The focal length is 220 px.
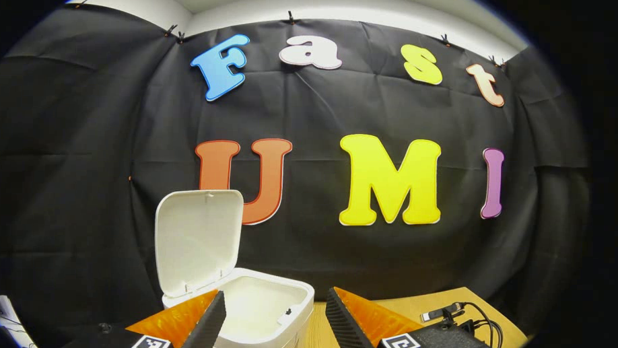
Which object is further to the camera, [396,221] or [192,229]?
[396,221]

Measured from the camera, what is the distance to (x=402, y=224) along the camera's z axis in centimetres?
60.9

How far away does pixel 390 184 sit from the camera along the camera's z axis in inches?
24.55

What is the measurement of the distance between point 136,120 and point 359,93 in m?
0.834

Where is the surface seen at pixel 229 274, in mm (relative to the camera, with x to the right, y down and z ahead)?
(-151, 220, 355)

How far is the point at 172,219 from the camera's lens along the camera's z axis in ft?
0.760

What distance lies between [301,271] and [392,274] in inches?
12.03

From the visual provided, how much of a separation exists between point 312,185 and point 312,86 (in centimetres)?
39.3

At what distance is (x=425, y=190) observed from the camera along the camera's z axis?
62.0cm

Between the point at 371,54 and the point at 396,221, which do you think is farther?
the point at 371,54

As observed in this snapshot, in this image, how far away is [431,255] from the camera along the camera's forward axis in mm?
600

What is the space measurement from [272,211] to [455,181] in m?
0.630

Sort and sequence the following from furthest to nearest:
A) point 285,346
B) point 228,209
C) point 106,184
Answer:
point 106,184, point 228,209, point 285,346

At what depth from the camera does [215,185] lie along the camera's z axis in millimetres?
607

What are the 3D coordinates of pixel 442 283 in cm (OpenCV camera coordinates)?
(53.2, 43.4, 60.0)

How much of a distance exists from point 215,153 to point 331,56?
1.958ft

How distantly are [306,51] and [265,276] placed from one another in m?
0.858

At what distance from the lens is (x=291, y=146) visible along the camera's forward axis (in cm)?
65.4

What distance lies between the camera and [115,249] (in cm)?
47.3

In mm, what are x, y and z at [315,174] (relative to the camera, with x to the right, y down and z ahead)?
(19, 2, 634)

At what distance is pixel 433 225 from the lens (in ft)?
1.992

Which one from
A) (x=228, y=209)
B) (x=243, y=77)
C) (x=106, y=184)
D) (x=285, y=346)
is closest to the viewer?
(x=285, y=346)

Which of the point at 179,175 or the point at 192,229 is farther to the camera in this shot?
the point at 179,175
